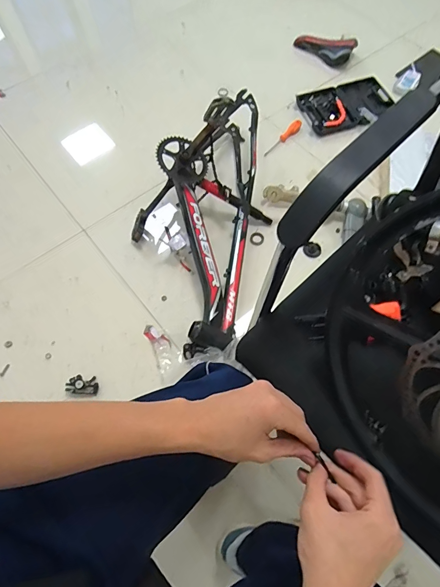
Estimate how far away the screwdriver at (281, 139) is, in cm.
137.3
